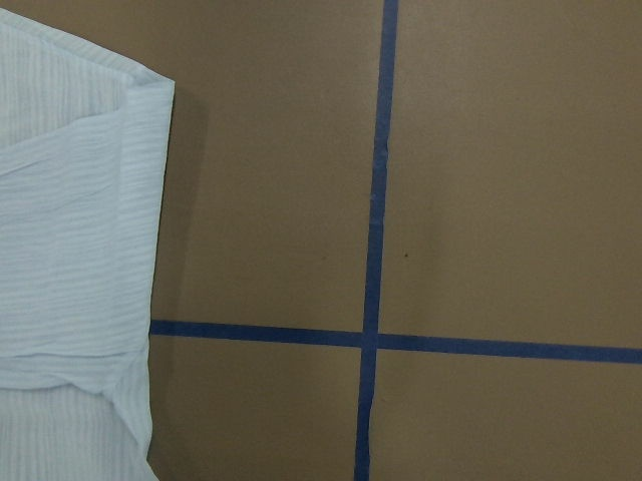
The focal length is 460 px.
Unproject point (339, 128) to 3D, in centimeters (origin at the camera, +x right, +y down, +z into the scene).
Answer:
(1.2, -7.4, 31.1)

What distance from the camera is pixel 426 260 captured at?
30.4 cm

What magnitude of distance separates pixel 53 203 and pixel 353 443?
252 mm

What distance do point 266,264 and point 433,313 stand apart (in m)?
0.114

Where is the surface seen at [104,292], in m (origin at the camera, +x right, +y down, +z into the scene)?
(-0.139, 0.034, 0.297)

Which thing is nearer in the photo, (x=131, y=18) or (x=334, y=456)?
(x=334, y=456)

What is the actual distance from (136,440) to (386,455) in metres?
0.156

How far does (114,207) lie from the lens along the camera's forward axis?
30.3cm

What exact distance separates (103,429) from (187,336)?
78mm

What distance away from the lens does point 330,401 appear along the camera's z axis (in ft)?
0.978

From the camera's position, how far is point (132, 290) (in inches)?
11.55

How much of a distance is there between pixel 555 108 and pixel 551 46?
43 millimetres

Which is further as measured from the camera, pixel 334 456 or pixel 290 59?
pixel 290 59

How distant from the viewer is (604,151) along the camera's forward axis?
0.307 meters

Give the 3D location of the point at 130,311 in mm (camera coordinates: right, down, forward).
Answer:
(-121, 46, 293)

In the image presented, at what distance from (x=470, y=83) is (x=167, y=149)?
0.680 ft

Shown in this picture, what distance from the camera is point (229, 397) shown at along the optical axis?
0.299 metres

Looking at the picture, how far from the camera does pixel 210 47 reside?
1.040 ft

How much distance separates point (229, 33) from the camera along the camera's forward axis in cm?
31.8

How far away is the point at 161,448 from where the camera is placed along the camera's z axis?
0.978 feet
